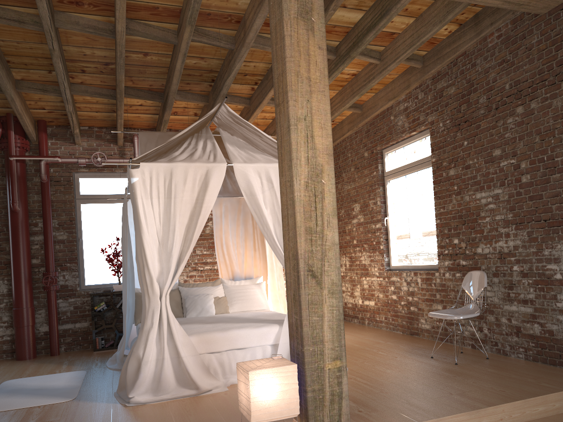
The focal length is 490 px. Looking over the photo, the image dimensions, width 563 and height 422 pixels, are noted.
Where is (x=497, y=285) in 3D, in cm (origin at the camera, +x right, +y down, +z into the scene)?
(226, 77, 493)

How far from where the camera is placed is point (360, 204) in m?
7.80

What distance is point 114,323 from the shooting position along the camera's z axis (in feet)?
23.7

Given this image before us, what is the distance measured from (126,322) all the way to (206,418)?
2493mm

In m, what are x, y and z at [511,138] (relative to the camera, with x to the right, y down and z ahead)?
(2.26, -0.71, 4.78)

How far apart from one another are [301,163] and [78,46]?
3464 mm

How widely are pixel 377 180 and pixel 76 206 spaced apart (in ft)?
15.1

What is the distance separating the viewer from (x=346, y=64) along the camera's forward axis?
5.58m

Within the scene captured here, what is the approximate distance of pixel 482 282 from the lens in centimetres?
492

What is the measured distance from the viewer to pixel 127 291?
5.76 m

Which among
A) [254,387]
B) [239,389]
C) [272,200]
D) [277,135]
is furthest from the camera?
[272,200]

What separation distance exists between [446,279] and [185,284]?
134 inches

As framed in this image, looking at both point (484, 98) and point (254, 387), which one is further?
point (484, 98)

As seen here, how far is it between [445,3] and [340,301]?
10.7 feet

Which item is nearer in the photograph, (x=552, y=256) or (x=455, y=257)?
(x=552, y=256)

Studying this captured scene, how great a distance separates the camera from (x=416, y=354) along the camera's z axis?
5.24m

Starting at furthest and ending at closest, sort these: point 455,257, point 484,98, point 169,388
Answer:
point 455,257, point 484,98, point 169,388

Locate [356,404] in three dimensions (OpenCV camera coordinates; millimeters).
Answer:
(580, 1480, 3603)

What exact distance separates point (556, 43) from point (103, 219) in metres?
6.38

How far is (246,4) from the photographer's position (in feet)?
15.7

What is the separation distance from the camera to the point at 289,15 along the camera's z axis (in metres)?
3.19

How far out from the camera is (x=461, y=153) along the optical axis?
5492 mm

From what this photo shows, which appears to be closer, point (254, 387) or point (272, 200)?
point (254, 387)
